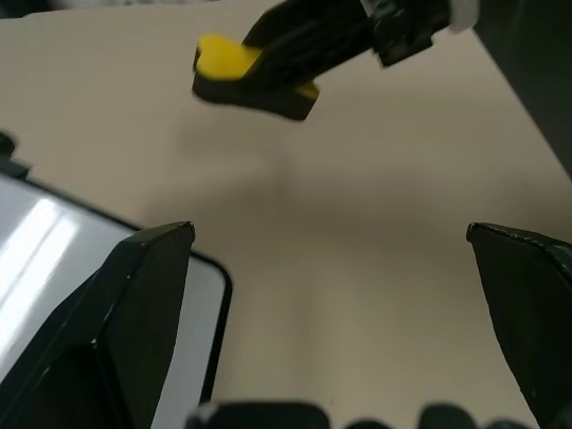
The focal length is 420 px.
Please tell me the depth of the spot at (174,269) as seen from the camera. I need it in centimetres. Digits only.
Answer: 9.2
How far away does the spot at (128,320) sit from the point where this was shot? I need it in centimetres. Digits only.
Answer: 6.7
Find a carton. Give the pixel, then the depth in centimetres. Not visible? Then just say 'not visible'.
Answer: not visible
At which pixel can you see an eraser, and how far away, in centimetres? Not visible? Then just say 'not visible'.
Answer: (225,57), 19.0 cm
